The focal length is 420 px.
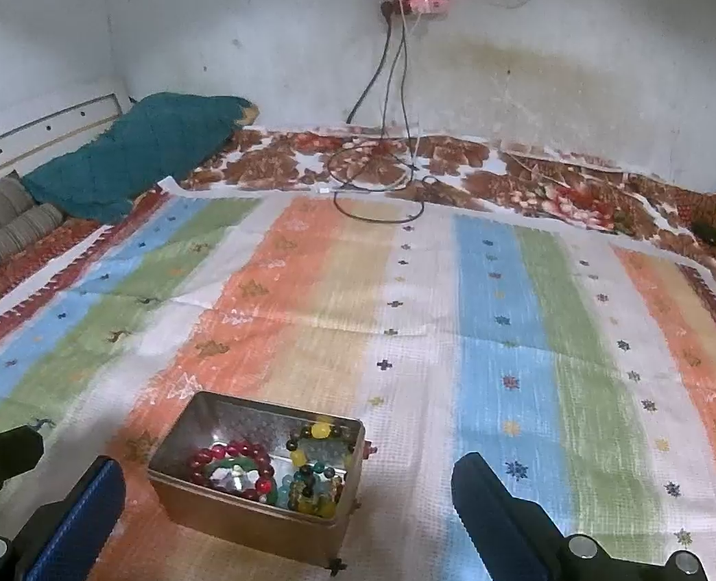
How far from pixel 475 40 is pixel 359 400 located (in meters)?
0.99

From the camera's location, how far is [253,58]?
108.3cm

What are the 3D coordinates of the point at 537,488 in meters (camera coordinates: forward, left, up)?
(0.314, -0.162, -0.164)

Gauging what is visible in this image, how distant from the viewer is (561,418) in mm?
388

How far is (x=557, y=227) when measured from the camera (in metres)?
0.81

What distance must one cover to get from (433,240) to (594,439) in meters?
0.43

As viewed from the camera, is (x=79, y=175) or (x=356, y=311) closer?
(x=356, y=311)

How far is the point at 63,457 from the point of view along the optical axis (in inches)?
11.82

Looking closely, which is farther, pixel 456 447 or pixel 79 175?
pixel 79 175

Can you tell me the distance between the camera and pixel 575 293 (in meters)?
0.59

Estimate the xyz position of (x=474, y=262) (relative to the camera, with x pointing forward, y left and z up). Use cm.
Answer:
(65.1, -18.4, 4.8)

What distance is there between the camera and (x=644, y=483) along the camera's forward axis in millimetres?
312

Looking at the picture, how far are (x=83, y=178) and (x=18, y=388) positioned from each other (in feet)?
2.08

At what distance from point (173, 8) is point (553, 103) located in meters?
1.13

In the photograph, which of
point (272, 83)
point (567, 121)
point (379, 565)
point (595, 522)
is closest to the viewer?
point (379, 565)

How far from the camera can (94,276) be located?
59.9 centimetres

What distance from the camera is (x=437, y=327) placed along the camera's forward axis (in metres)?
0.50

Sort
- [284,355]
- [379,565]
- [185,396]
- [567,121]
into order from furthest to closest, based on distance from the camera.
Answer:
[567,121], [284,355], [185,396], [379,565]

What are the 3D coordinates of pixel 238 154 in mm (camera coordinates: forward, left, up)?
(1060, 307, 372)

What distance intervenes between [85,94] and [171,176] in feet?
1.78

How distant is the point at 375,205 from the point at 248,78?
653 mm

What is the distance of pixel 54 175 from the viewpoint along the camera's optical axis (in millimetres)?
804

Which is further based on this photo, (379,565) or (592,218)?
(592,218)
